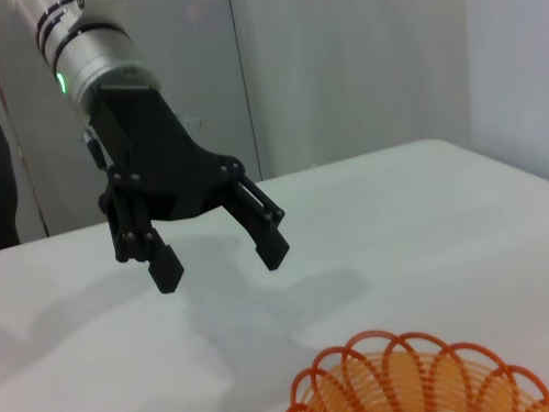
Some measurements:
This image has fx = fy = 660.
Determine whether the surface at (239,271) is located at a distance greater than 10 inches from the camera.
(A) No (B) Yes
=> B
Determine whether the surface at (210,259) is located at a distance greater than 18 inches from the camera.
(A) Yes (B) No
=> A
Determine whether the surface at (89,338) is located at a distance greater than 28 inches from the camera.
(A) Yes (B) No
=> B
